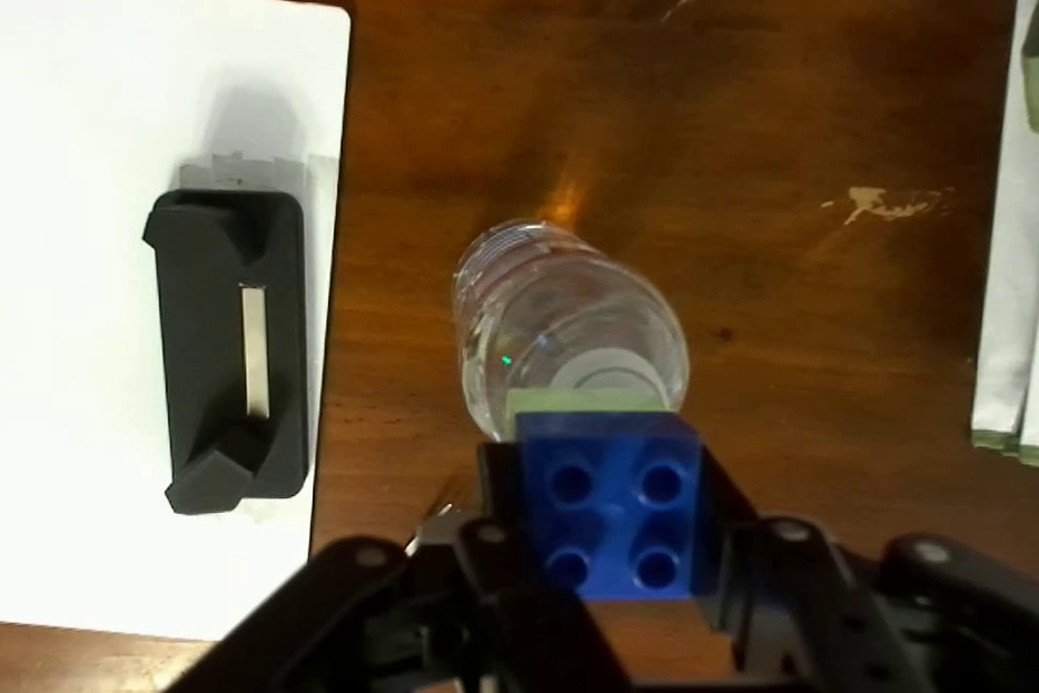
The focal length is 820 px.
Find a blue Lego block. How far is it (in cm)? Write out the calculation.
Position in the image: (607, 459)
Opposite edges: (525, 505), (698, 505)
Size in pixels = 698 − 525 = 173 px
Real size ≈ 3.1 cm
Distance = focal length × real size ÷ size in pixels = 820 × 3.1 ÷ 173 = 14.7 cm
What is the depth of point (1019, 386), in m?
0.374
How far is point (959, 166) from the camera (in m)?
0.364
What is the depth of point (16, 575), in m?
0.407
